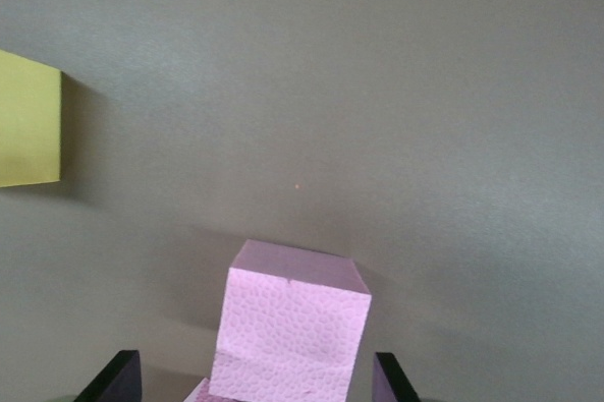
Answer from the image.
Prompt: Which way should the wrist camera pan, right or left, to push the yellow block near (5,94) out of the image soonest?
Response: right

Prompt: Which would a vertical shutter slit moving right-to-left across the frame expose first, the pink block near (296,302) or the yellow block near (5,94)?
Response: the pink block

